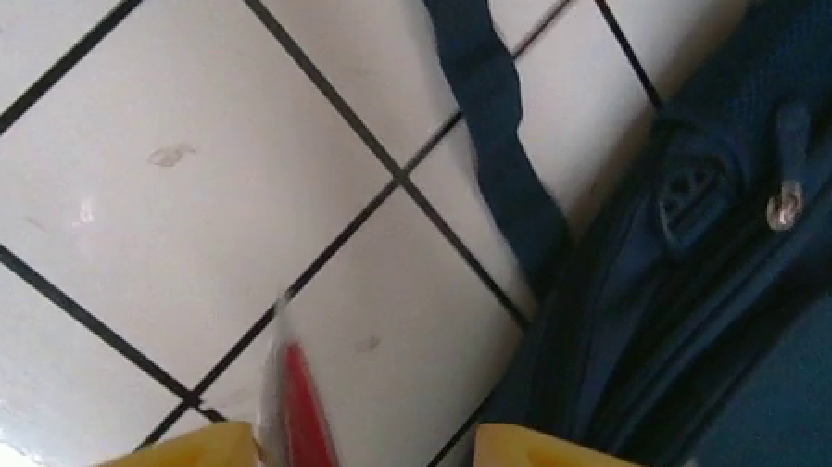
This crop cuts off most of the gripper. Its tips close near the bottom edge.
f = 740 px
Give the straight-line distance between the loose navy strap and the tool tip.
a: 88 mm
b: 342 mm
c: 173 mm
c
